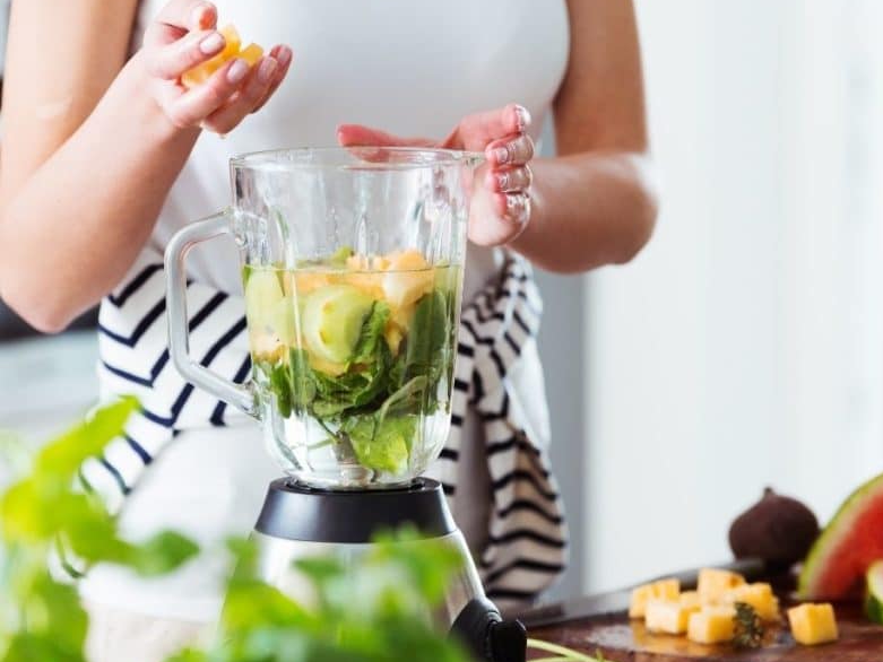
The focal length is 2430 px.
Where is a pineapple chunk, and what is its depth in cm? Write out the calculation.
Location: (223, 59)
Edges: (181, 83), (256, 44)
Size in the image = sqrt((256 - 181)^2 + (83 - 44)^2) = 85 px
True size ≈ 5.4 cm
Depth = focal length * true size / size in the image = 2430 * 5.4 / 85 = 154.4 cm
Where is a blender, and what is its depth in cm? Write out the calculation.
Location: (349, 356)
Edges: (312, 153), (484, 661)
Size in the image = sqrt((484 - 312)^2 + (661 - 153)^2) = 536 px
True size ≈ 32.8 cm
Depth = focal length * true size / size in the image = 2430 * 32.8 / 536 = 148.7 cm
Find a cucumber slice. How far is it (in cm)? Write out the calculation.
Location: (334, 321)
Edges: (321, 357), (347, 285)
Size in the image = sqrt((347 - 321)^2 + (357 - 285)^2) = 77 px
True size ≈ 4.5 cm
Depth = focal length * true size / size in the image = 2430 * 4.5 / 77 = 142.0 cm
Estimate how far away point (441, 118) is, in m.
2.020
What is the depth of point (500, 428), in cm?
206.4
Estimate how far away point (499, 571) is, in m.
2.147
